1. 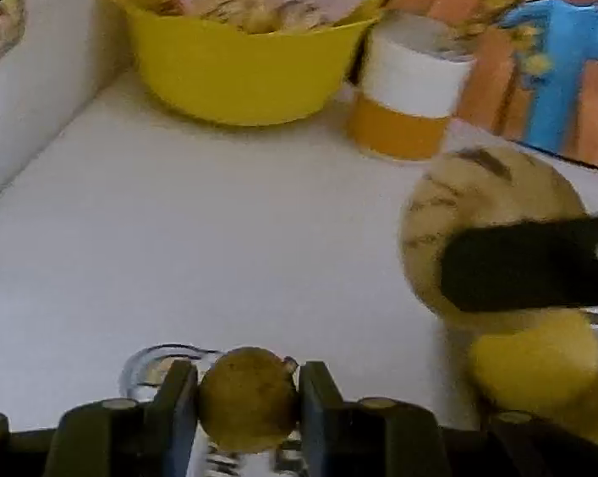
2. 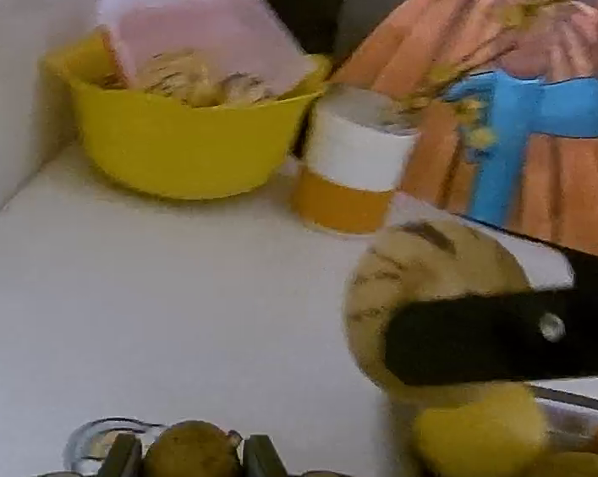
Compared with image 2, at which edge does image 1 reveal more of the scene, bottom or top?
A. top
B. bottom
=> B
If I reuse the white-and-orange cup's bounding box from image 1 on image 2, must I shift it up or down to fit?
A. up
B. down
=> B
